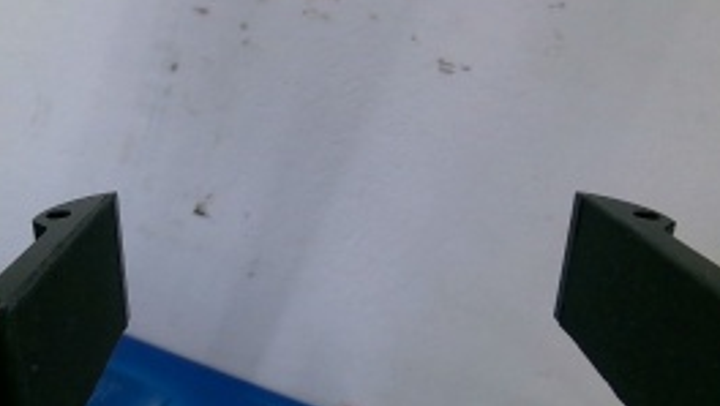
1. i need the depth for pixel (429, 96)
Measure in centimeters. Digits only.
29.8
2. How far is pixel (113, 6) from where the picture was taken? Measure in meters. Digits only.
0.292
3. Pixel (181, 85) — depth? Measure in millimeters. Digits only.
296
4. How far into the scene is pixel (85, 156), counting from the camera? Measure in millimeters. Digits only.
300
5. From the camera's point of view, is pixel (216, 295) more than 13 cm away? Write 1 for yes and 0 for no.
1
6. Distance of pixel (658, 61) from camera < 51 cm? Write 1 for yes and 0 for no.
1
